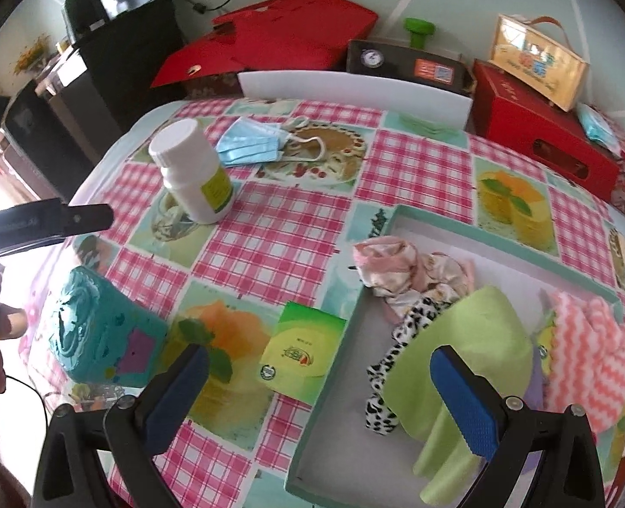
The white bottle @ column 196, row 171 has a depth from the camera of 0.206 m.
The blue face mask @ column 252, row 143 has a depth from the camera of 0.288 m.
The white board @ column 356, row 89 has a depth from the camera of 0.360 m.
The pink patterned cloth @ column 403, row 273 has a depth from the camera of 0.174 m.
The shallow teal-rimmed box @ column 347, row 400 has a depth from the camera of 0.165 m.
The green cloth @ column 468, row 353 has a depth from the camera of 0.122 m.
